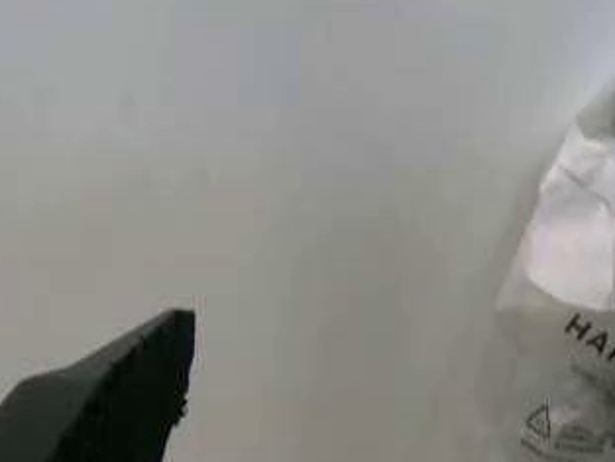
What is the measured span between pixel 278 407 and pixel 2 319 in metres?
0.226

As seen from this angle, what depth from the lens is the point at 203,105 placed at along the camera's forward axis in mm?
482

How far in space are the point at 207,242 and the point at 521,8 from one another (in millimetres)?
260

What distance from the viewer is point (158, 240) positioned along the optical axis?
0.508 m

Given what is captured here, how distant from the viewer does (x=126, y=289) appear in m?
0.520

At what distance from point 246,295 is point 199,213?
0.191 feet

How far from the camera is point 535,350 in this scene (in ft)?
1.416

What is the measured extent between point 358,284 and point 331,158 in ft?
0.244

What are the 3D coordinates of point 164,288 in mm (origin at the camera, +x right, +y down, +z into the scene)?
(-110, 35, 515)

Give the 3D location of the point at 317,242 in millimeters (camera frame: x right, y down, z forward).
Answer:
(9, 7, 487)

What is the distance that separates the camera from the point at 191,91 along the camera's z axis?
48.1 centimetres

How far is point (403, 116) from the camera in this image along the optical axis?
45.9 centimetres

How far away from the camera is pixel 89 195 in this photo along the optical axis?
50.9cm

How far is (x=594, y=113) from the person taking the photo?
1.397ft

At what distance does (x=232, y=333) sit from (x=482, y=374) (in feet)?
0.651

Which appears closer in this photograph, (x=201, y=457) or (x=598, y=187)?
(x=598, y=187)

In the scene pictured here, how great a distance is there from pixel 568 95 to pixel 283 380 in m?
0.269

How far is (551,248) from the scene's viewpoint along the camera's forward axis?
0.428 m

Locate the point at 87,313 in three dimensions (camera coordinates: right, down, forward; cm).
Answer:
(-17.2, 5.1, 53.0)
